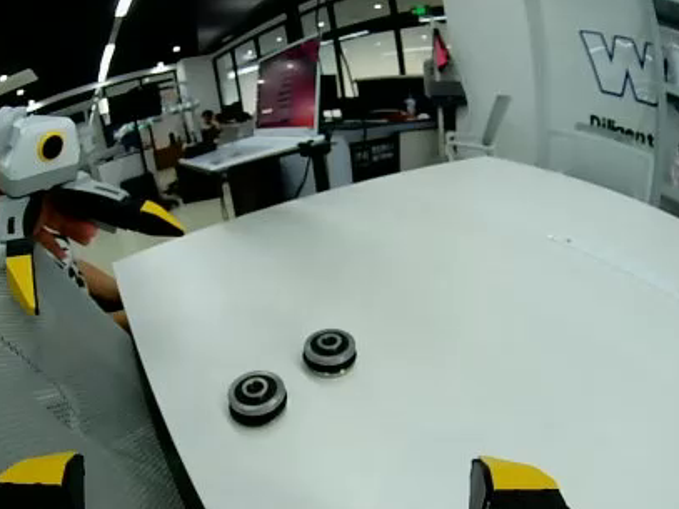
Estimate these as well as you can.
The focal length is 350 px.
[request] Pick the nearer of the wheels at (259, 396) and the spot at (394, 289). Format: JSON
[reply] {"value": "wheels at (259, 396)"}
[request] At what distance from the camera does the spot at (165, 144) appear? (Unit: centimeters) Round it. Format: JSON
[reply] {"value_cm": 352}
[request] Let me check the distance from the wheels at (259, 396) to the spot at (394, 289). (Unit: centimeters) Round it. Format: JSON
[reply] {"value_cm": 19}
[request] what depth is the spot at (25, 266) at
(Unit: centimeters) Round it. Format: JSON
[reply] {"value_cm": 19}
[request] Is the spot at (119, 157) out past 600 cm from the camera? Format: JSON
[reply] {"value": false}
